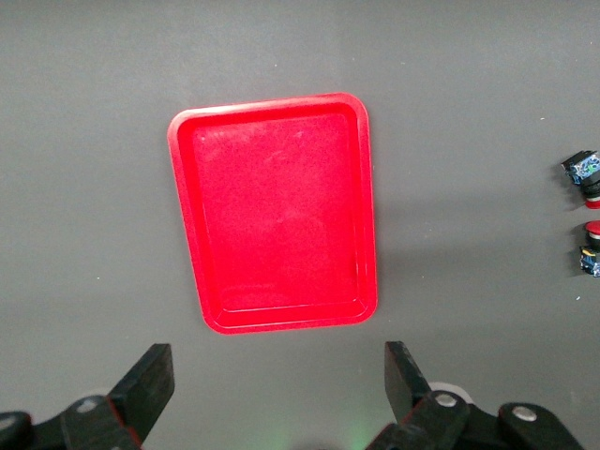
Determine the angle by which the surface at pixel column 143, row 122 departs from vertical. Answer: 90°.
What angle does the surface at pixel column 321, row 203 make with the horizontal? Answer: 0°.
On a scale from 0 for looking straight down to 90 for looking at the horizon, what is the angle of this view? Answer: 15°.
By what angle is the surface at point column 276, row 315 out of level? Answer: 63°.
